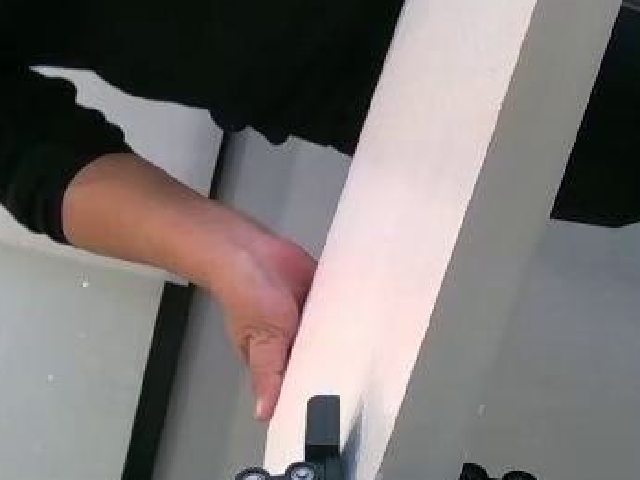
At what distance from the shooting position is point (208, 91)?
58.9 centimetres

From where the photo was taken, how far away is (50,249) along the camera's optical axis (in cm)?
127.2

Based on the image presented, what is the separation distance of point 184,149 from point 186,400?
45.3cm

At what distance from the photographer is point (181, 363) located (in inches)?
51.37

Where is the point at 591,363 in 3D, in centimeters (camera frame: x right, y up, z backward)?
(51.5, -23.4, -135.9)

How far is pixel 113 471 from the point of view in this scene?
1.33 m

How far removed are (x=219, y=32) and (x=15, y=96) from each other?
7.01 inches

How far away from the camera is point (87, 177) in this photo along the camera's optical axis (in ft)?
1.86

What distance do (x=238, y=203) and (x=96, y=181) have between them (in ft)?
2.27

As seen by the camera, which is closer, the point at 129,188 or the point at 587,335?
the point at 129,188

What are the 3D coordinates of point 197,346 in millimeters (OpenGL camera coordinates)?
(-219, -191, -1302)

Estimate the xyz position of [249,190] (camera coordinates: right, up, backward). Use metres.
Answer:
(-0.122, 0.086, -1.254)

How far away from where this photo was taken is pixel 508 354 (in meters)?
1.35

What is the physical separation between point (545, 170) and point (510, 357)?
50.07 inches

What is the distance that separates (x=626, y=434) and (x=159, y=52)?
121.0cm

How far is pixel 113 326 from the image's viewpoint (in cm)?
129.4

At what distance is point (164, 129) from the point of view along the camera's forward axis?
122.3 centimetres

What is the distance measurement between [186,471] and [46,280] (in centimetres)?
43.3

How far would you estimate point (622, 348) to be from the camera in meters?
1.36
